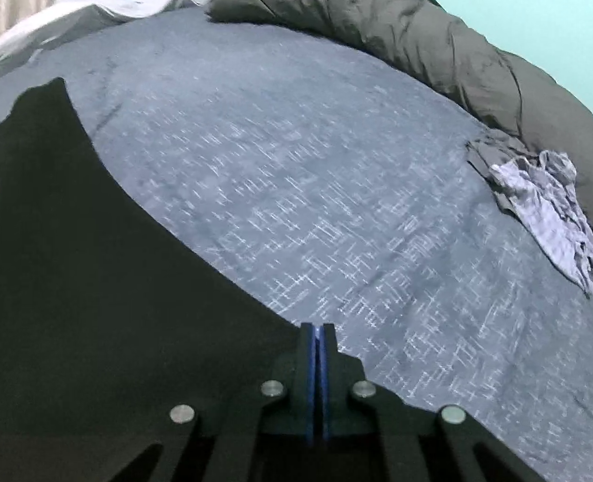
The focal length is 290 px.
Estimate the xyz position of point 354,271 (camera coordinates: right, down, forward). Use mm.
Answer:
(39, 20, 192)

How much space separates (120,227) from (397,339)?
0.191 m

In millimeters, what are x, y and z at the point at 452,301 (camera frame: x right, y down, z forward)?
(117, 44, 191)

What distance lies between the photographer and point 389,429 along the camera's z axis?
0.195 feet

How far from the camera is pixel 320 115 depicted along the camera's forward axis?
306 mm

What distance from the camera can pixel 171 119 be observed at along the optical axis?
265 mm

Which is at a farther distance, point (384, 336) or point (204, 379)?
point (384, 336)

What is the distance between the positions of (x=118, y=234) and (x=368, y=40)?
55.1 centimetres

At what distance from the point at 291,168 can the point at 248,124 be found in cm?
7.7

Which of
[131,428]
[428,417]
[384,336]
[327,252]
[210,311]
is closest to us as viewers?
[428,417]

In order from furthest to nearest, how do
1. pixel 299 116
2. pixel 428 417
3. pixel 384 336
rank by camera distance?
1. pixel 299 116
2. pixel 384 336
3. pixel 428 417

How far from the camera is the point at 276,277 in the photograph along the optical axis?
179 millimetres

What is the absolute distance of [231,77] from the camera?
344mm

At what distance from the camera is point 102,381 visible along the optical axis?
0.106 m

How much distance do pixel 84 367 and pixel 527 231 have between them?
42.7cm

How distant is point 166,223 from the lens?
0.619 feet

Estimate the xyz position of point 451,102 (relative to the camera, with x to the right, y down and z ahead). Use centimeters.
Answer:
(26.8, -25.3, 41.8)

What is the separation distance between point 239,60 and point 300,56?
0.359 ft

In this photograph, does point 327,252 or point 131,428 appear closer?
point 131,428

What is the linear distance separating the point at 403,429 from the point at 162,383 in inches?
4.22

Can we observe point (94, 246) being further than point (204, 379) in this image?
Yes

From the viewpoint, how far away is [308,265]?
0.618 ft

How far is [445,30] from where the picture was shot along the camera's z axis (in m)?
0.401
